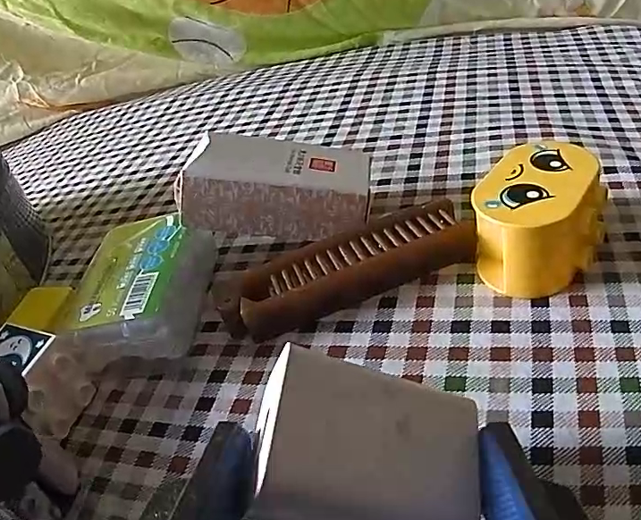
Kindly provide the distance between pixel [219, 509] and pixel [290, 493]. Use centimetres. Best guess: 1.4 cm.
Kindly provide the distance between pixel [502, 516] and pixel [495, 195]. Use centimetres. Best guess: 11.6 cm.
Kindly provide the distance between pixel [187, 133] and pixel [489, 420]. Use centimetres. Best guess: 31.6 cm.
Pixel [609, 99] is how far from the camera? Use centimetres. Roughly 28.6 cm from the viewpoint.
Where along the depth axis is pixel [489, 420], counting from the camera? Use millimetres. 146 mm or so.
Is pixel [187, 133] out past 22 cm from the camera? yes
